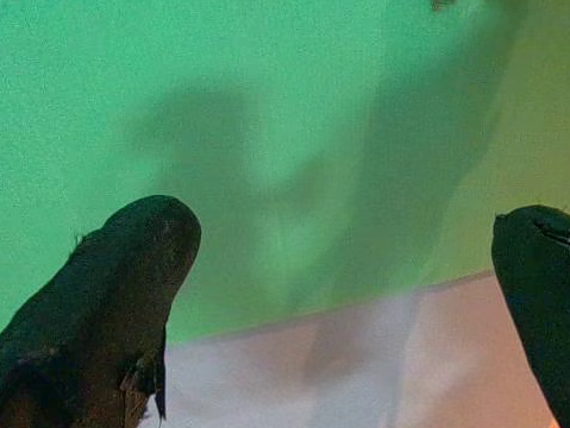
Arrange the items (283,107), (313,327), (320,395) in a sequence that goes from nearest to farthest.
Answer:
(283,107) → (313,327) → (320,395)

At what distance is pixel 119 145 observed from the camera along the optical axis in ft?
0.882

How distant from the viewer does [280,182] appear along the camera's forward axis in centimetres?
30.6

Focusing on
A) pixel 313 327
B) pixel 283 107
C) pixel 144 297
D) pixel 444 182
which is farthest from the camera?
pixel 313 327

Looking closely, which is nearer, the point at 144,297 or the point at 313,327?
the point at 144,297

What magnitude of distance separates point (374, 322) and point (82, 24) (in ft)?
1.028

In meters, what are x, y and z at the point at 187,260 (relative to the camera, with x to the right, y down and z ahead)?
(-0.020, 0.009, 0.099)

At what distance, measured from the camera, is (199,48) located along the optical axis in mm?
246

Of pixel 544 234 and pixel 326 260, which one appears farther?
pixel 326 260

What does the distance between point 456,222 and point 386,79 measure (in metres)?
0.139

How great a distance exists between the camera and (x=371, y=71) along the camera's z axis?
0.273 metres

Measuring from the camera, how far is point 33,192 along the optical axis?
0.903 ft

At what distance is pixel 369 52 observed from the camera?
0.872 feet

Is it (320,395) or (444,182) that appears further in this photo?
(320,395)

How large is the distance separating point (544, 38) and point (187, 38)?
21.0cm

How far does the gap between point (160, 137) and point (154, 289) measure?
0.667 feet

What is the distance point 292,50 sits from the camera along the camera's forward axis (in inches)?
10.10

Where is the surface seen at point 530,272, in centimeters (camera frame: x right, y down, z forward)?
(4.4, 1.0, 8.5)

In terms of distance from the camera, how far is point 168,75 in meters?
0.251

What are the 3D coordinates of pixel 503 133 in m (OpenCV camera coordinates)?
(0.148, -0.054, 0.320)

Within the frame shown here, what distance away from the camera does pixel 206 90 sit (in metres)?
0.260

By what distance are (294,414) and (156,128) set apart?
0.330 metres
